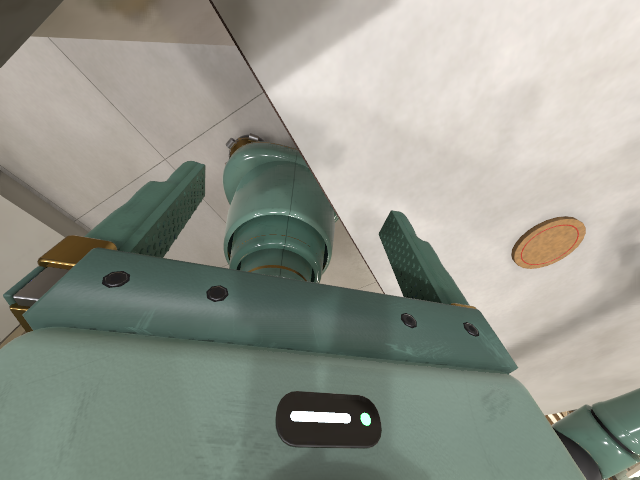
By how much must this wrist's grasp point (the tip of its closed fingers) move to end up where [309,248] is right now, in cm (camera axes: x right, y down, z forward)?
(-1.5, 4.4, 46.4)

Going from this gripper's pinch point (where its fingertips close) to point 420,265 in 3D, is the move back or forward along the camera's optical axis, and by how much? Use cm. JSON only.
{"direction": "back", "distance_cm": 3.4}

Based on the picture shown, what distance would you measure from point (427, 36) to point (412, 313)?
0.839 feet

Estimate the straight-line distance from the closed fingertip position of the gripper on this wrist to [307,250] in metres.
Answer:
0.458

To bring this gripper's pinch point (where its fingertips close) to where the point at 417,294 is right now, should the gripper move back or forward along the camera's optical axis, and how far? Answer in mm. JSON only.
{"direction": "back", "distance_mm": 36}

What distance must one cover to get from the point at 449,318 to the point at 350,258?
1393 mm

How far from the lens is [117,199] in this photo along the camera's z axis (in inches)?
45.42

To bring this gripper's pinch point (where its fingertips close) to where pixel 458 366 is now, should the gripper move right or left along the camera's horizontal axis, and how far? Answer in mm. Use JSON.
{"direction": "right", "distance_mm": 47}

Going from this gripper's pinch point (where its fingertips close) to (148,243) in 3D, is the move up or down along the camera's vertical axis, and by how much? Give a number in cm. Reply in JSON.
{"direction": "down", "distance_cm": 2.4}

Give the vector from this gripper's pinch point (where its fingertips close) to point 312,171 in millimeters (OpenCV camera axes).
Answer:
(2, -57, 135)

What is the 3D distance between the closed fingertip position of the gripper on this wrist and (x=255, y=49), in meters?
0.164

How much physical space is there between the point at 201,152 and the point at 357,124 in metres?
0.985

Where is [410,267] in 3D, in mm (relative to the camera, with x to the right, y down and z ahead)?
(46, 14, 124)

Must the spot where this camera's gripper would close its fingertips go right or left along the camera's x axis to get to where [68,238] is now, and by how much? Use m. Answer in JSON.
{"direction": "left", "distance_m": 0.058}

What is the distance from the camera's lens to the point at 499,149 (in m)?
0.281

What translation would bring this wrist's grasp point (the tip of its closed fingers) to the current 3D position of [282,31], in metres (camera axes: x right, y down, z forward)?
(-0.021, -0.154, 0.058)

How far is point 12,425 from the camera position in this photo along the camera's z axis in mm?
32

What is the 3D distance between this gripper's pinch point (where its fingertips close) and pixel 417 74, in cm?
18.8

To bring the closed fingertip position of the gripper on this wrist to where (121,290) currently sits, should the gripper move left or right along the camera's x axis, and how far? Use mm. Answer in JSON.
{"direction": "left", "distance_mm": 30}

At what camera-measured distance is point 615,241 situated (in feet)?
1.241
